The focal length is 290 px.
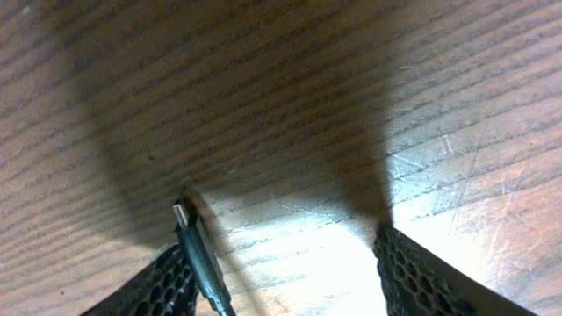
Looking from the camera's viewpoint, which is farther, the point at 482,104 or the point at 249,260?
the point at 249,260

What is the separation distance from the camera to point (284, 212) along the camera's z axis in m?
0.088

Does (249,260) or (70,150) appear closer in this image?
(70,150)

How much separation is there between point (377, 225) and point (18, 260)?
0.122 meters

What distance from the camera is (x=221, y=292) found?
91mm

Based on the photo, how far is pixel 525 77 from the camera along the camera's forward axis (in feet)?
0.226

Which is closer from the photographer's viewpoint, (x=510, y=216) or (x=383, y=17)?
(x=383, y=17)

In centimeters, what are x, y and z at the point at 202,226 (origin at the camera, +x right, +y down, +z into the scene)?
(-2.3, 2.2, 8.8)

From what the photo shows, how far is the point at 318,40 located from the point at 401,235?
62 millimetres

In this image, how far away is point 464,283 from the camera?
0.061m

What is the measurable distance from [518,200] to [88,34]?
12.6 cm

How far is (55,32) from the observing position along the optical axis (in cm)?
6.3

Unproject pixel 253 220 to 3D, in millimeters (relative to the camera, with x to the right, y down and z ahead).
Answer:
(-8, 20, 89)

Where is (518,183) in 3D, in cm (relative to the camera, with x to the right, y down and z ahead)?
(7.1, 0.8, 8.4)

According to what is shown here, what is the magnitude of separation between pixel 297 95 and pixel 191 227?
48 millimetres

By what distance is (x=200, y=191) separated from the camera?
0.276ft

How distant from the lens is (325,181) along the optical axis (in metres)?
0.083

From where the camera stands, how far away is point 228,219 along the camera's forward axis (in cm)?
8.9

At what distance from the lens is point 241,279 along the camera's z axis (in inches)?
4.03

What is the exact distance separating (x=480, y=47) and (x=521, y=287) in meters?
0.096

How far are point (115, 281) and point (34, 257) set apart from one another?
0.089 feet
